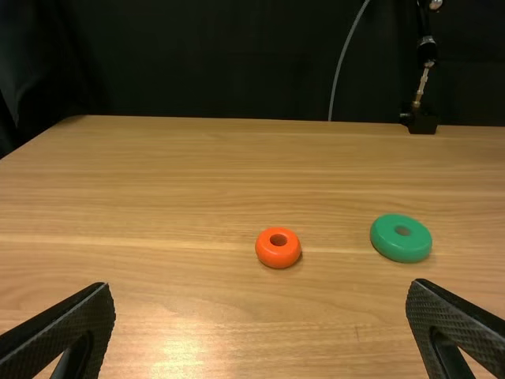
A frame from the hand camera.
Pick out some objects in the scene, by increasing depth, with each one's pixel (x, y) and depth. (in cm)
1. orange ring: [275, 247]; 28.6 cm
2. green ring: [398, 238]; 29.9 cm

